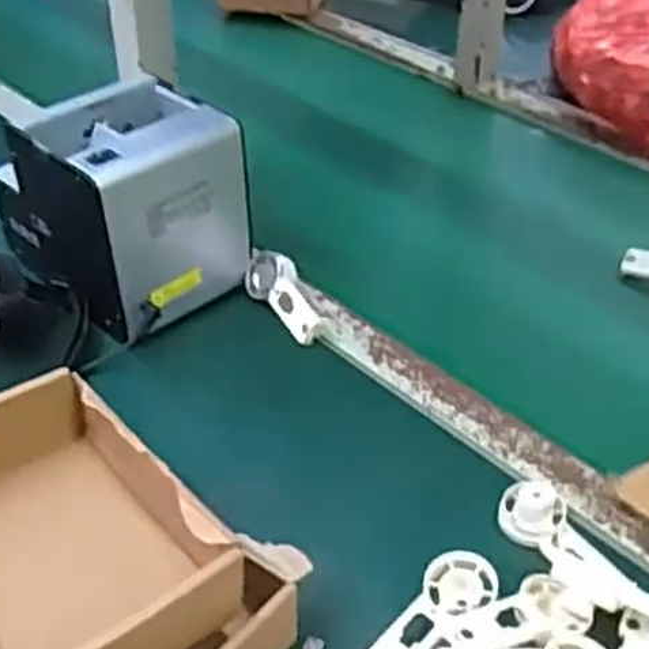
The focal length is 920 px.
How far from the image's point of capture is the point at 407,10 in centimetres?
139.9

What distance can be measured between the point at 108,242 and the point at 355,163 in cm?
58.4

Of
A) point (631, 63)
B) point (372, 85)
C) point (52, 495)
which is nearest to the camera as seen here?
point (52, 495)

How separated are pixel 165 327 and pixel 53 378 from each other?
0.181 m

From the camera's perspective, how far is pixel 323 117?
1.218 m

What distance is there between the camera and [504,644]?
461mm

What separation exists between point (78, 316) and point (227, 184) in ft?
0.507

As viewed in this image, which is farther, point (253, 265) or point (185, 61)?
point (185, 61)

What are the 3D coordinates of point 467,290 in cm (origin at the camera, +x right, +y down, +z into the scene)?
(15.1, -3.6, 96.6)

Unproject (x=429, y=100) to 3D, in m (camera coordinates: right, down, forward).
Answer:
(0.129, -0.276, 1.135)

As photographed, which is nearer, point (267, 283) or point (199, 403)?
point (199, 403)

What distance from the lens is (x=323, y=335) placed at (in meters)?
0.700

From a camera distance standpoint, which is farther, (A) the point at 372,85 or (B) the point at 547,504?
(A) the point at 372,85

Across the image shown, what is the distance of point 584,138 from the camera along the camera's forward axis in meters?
0.998

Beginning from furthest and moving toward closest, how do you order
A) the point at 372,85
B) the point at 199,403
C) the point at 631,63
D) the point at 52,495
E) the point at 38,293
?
the point at 372,85
the point at 631,63
the point at 38,293
the point at 199,403
the point at 52,495

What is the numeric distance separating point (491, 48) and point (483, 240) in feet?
0.797

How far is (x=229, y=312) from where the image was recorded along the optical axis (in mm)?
733

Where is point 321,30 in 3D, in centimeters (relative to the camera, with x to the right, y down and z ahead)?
(-0.4, -40.4, 127.2)

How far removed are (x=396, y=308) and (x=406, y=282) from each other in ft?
0.106

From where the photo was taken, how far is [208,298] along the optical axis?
2.363 ft

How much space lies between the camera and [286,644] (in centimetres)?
48.8

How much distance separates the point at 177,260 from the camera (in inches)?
27.10

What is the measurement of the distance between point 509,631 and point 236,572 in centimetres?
14.6
